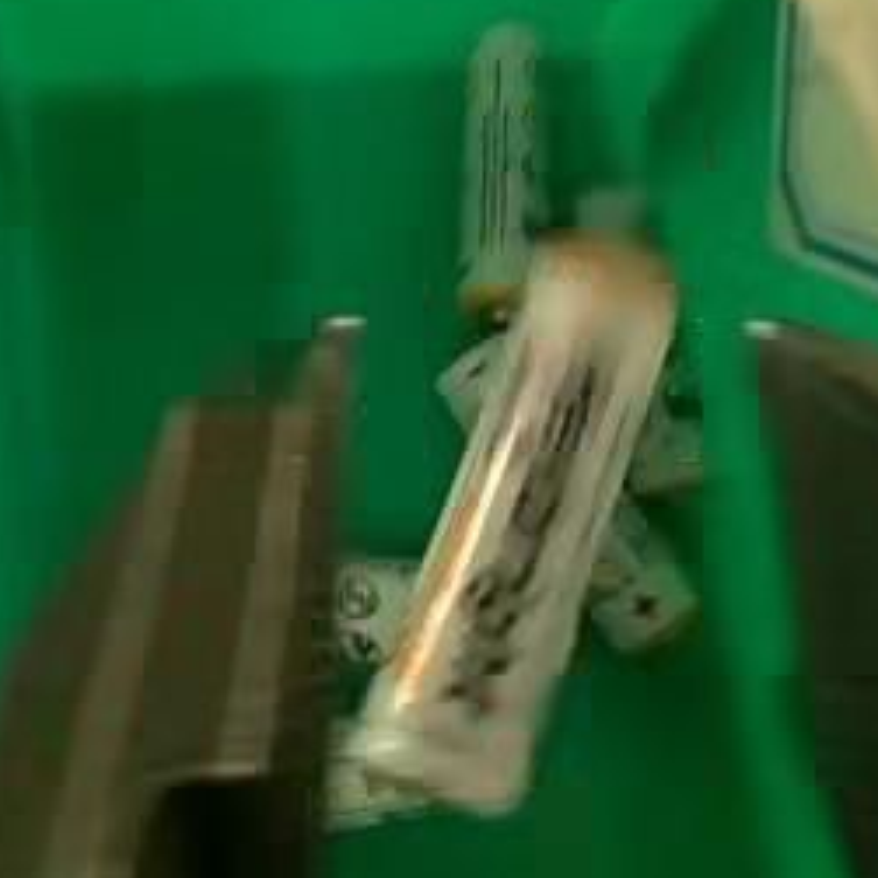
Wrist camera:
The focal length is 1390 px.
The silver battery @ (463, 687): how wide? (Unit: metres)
0.022 m
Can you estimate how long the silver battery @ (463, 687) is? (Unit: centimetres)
8.0 cm
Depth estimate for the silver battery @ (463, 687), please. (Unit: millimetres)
184 mm
